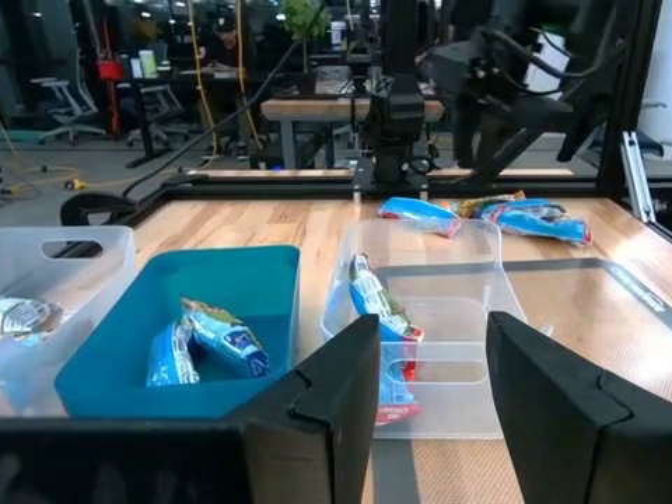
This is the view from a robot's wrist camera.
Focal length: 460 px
The depth of the containers at (x=420, y=311) is 435mm.
